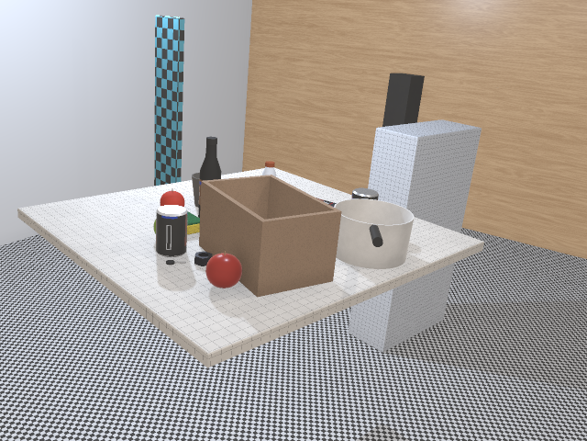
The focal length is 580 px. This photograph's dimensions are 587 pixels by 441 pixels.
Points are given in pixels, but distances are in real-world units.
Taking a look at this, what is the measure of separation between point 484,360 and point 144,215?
1.863 meters

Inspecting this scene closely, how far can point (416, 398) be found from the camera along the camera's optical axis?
2423 mm

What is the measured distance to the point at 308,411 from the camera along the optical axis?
227.4 cm

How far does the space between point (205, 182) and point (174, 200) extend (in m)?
0.260

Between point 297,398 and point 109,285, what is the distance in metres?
1.315

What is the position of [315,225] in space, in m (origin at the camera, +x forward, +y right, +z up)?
(1.241, 0.048, -0.011)

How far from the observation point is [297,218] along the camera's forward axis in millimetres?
1206

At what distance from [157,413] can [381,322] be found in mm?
1094

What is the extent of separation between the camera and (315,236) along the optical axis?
1.251 metres

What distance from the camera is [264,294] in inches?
48.28

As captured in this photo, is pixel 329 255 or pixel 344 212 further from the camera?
pixel 344 212

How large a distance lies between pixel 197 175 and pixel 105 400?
3.462 feet

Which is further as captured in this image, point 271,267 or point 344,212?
point 344,212

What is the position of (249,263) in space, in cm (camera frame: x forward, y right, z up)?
(123.1, -9.5, -9.1)

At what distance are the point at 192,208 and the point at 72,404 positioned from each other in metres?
1.023

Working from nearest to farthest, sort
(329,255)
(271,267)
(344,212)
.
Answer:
(271,267), (329,255), (344,212)

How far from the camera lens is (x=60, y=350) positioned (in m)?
2.487

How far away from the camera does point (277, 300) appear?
3.973ft

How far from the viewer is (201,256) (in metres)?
1.336

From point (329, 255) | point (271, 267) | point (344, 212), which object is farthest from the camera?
point (344, 212)

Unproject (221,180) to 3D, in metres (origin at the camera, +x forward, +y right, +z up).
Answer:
(1.410, -0.177, 0.098)

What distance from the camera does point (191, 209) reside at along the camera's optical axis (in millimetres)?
1695
